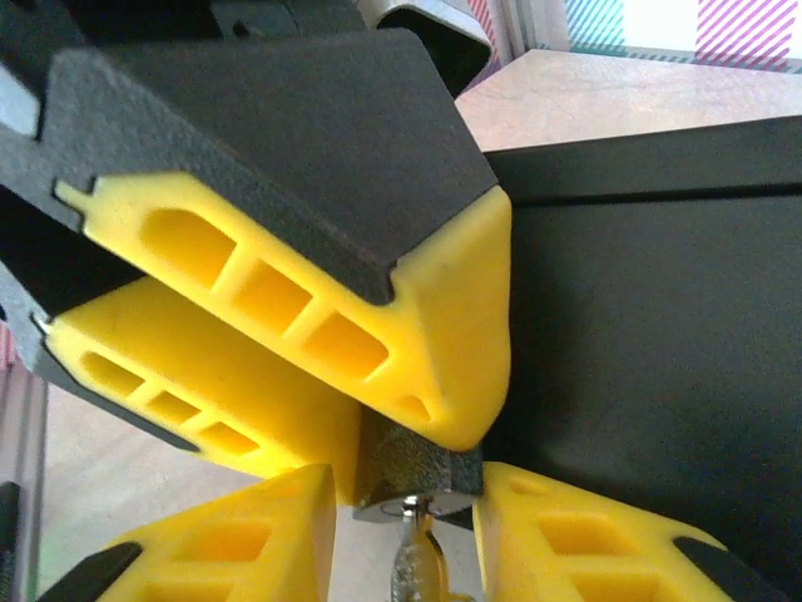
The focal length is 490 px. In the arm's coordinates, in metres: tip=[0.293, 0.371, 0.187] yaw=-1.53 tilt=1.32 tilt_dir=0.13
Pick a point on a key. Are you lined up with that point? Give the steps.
Key: at (417, 565)
Spot straight below the gripper: (403, 488)
Offset right in the picture ≈ 0.002 m
Offset up in the picture ≈ -0.013 m
Picture right, in the arm's axes = (cos(yaw), sin(yaw)) = (cos(-1.53), sin(-1.53)) = (0.041, -0.999)
Picture up, in the arm's axes = (-sin(yaw), cos(yaw)) = (0.999, 0.041)
Move = offset right × picture right + offset up × picture up = 0.002 × (0.041, -0.999) + (-0.013) × (0.999, 0.041) = (-0.013, -0.003) m
Goal = tip + move = (0.293, 0.371) + (-0.013, -0.003) = (0.280, 0.368) m
Distance to move = √((-0.013)² + (-0.003)²) = 0.013 m
Lined up (within 0.02 m)? 0.013 < 0.02, so yes
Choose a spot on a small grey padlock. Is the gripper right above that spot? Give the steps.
Small grey padlock: at (420, 462)
Spot straight below the gripper: (403, 488)
Offset right in the picture ≈ 0.007 m
Offset up in the picture ≈ -0.001 m
Picture right, in the arm's axes = (cos(yaw), sin(yaw)) = (cos(-1.53), sin(-1.53)) = (0.041, -0.999)
Picture up, in the arm's axes = (-sin(yaw), cos(yaw)) = (0.999, 0.041)
Move = offset right × picture right + offset up × picture up = 0.007 × (0.041, -0.999) + (-0.001) × (0.999, 0.041) = (-0.001, -0.007) m
Goal = tip + move = (0.293, 0.371) + (-0.001, -0.007) = (0.292, 0.364) m
Distance to move = √((-0.001)² + (-0.007)²) = 0.007 m
Lined up (within 0.02 m)? 0.007 < 0.02, so yes
